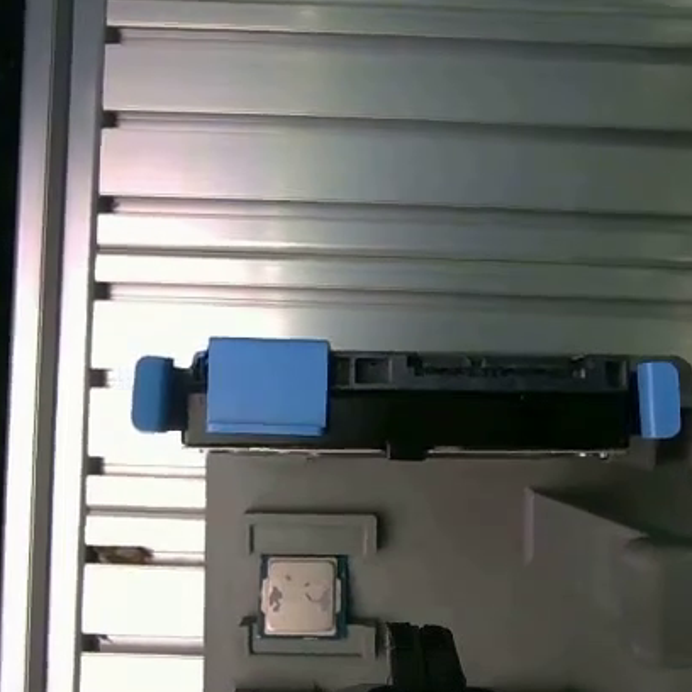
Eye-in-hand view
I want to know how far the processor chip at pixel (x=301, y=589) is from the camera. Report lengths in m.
0.287 meters
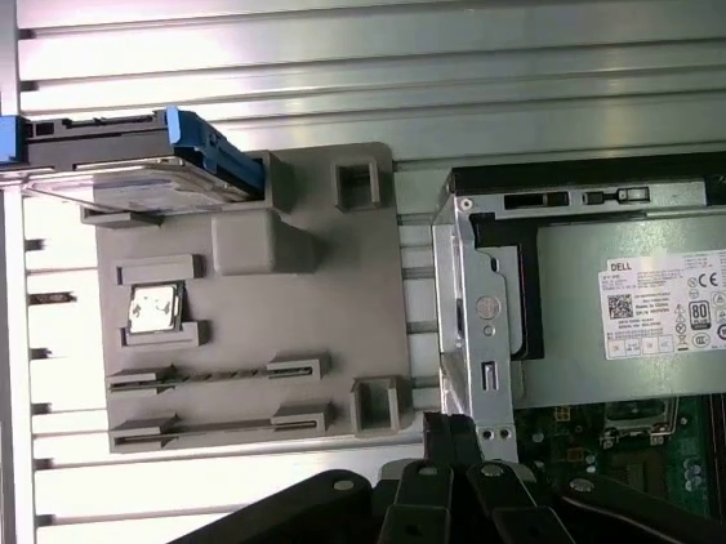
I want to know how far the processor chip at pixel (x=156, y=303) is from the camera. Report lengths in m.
0.356 meters
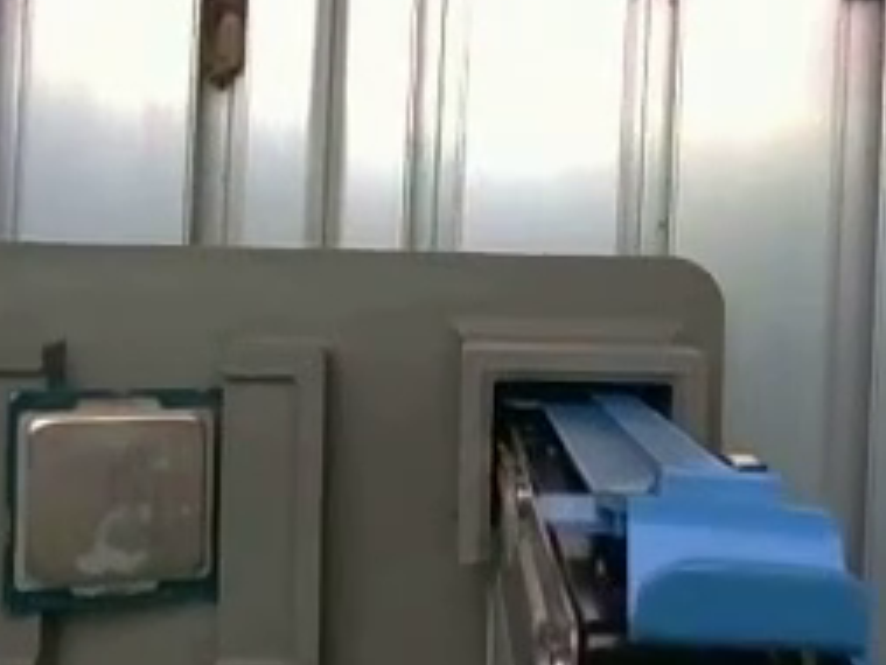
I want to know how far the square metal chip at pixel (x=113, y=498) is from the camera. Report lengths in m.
0.237 meters
